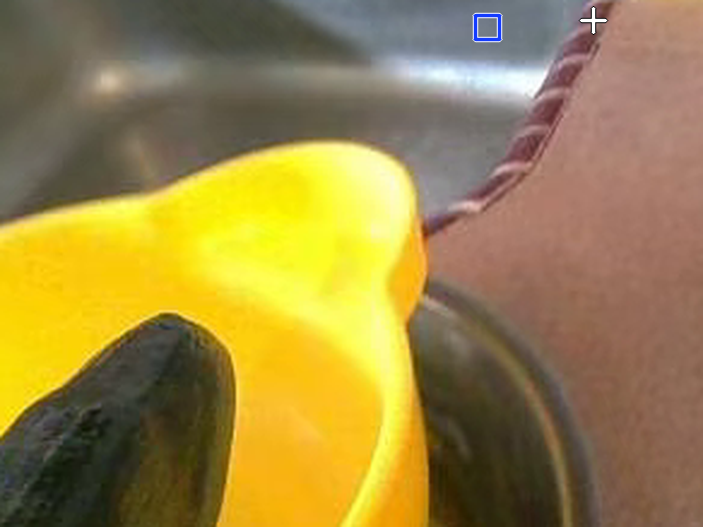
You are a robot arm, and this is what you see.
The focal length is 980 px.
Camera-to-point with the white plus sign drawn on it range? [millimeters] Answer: 316 millimetres.
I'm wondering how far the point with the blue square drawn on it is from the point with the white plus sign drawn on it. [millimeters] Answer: 218 millimetres.
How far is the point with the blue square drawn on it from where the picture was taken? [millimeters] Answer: 529 millimetres.
